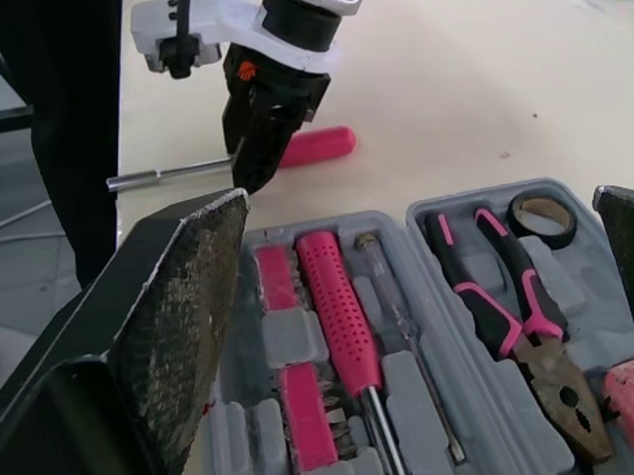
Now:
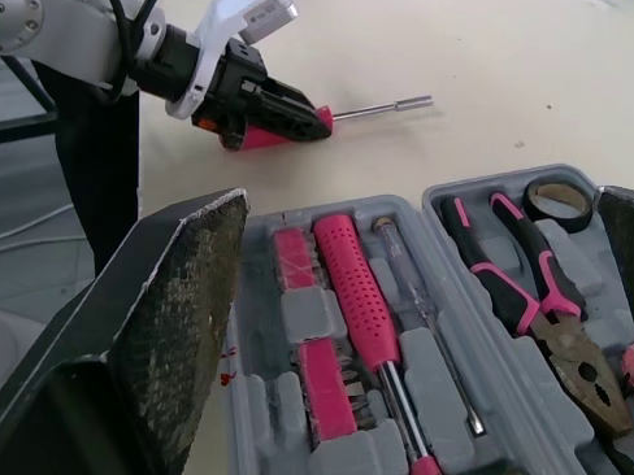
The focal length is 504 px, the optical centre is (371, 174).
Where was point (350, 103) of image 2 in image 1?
[337, 113]
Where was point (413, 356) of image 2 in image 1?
[395, 381]
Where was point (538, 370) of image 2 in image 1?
[519, 395]
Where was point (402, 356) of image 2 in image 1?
[383, 380]
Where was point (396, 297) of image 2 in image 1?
[379, 318]
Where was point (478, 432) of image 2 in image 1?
[459, 460]
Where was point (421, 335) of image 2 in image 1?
[403, 358]
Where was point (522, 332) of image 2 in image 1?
[505, 355]
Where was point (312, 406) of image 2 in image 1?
[292, 435]
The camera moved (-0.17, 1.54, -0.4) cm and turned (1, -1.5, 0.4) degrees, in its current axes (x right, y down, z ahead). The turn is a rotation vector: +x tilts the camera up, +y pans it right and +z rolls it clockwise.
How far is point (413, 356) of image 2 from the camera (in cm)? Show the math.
Same point in image 1: (395, 381)
Lens distortion: small
With the camera's turn undone = (395, 381) rotated by (-1, 1.5, -0.4) degrees = (410, 391)
Parallax in y = 391 - 356 = 35 px
Pixels from centre = 391 - 174 = 217 px
Depth = (focal length * move down - pixels from centre * move ahead) / parallax = (504 * 1.54 - 217 * (-0.4)) / 35 = (776.16 - (-86.8)) / 35 = 862.96 / 35 = 24.7 cm
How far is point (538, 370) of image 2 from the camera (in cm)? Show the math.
Same point in image 1: (519, 395)
Lens distortion: small
With the camera's turn undone = (519, 395) rotated by (-1, 1.5, -0.4) degrees = (536, 406)
Parallax in y = 406 - 370 = 36 px
Pixels from centre = 406 - 174 = 232 px
Depth = (focal length * move down - pixels from centre * move ahead) / parallax = (504 * 1.54 - 232 * (-0.4)) / 36 = (776.16 - (-92.8)) / 36 = 868.96 / 36 = 24.1 cm
